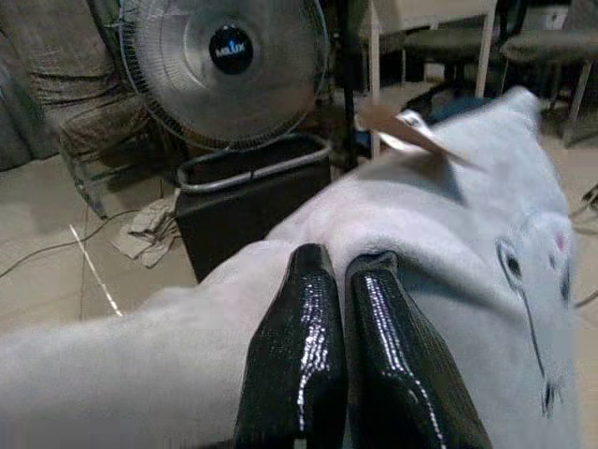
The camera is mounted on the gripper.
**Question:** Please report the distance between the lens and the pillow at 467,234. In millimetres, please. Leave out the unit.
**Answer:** 126

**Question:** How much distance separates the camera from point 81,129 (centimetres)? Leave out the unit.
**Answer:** 131.9

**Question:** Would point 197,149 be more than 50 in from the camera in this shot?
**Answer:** no

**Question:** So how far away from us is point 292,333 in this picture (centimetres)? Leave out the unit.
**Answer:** 6.4

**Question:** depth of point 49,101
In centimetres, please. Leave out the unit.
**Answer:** 150.7

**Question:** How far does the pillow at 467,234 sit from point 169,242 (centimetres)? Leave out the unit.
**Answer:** 122.7

